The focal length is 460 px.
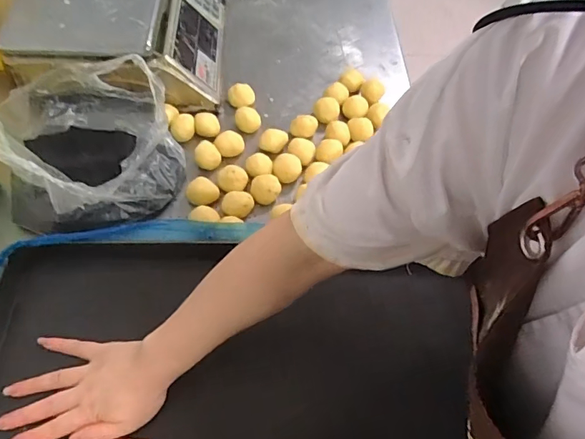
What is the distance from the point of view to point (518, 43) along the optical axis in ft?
0.77

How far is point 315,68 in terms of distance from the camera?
2.826 feet

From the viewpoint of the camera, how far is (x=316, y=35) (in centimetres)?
89.9

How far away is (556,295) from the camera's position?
0.25 meters

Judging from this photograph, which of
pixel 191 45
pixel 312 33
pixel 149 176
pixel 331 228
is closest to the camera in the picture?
pixel 331 228

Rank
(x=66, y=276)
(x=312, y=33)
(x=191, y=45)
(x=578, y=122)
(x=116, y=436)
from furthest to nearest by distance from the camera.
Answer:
(x=312, y=33) > (x=191, y=45) > (x=66, y=276) > (x=116, y=436) > (x=578, y=122)

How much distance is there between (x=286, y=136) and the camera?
2.415ft

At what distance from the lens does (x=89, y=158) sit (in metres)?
0.68

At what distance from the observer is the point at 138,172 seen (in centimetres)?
64.4

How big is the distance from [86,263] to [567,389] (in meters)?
0.52

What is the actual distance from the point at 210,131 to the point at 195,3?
273 mm

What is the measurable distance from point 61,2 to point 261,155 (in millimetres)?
396

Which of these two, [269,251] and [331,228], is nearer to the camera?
[331,228]

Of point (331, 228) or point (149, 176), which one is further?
point (149, 176)

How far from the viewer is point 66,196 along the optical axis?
0.52 metres

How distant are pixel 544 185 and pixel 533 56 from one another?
6.8 centimetres

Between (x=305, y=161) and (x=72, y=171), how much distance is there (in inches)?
13.61

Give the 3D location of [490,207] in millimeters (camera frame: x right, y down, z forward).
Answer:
(125, -7, 289)

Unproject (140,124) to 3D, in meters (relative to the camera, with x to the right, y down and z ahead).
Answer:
(-0.227, -0.142, 0.686)

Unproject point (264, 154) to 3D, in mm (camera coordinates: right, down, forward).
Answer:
(-43, -99, 703)

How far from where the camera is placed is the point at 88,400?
0.48 m

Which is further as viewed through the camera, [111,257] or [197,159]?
[197,159]

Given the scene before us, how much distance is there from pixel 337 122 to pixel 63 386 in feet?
1.74
